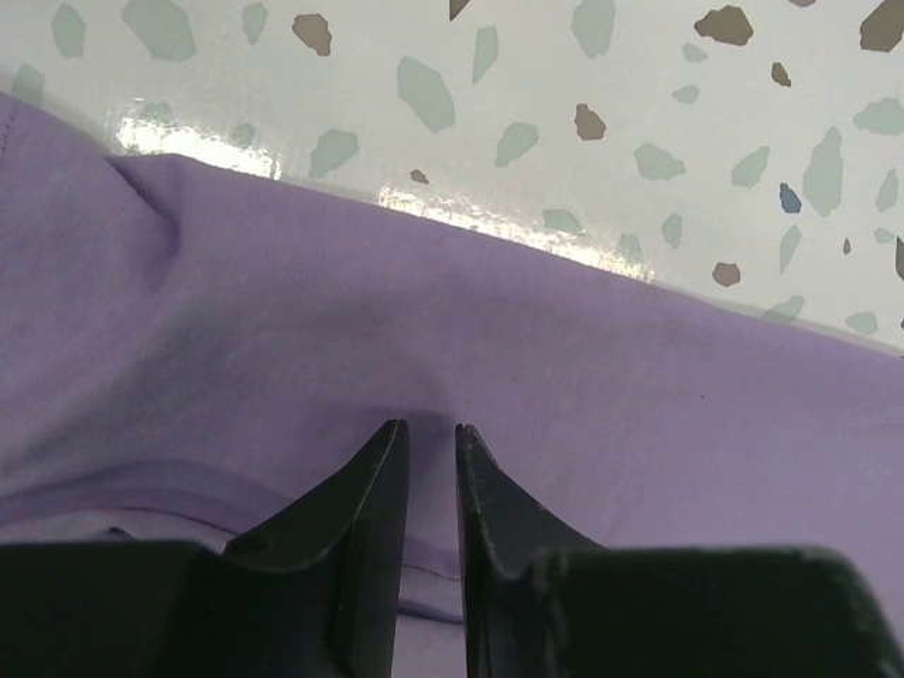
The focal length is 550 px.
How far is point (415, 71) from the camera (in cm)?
14.6
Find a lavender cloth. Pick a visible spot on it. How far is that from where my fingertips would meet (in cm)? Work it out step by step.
Where the fingertips would meet: at (430, 434), depth ≈ 14.8 cm
Lavender cloth: at (215, 331), depth ≈ 14.1 cm
Forward = object depth - fingertip depth = 14.1 - 14.8 = -0.7 cm
Right of the fingertips ≈ -5.5 cm
Down from the fingertips ≈ -2.8 cm
Distance = √(forward² + right² + down²) = √((-0.7)² + (-5.5)² + (-2.8)²) = 6.2 cm
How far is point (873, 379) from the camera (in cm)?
19.4
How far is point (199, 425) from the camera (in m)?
0.149
